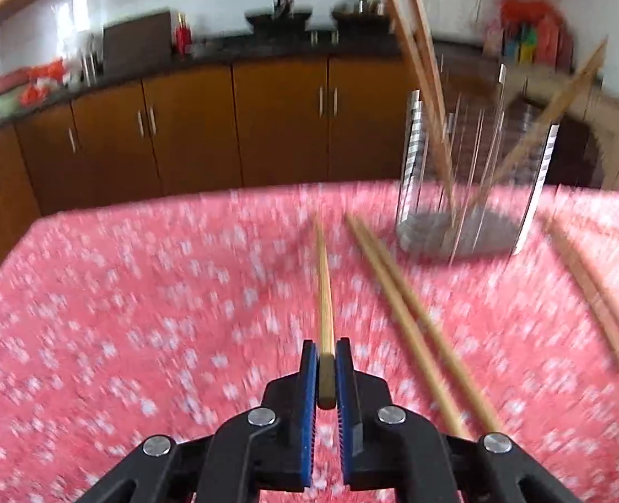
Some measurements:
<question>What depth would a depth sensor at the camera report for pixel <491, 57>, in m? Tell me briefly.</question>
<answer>The camera is 1.57 m from pixel <491, 57>.</answer>
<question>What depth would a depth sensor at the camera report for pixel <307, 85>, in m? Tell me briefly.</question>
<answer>The camera is 1.25 m from pixel <307, 85>.</answer>
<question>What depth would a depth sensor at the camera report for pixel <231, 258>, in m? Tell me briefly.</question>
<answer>The camera is 0.31 m from pixel <231, 258>.</answer>
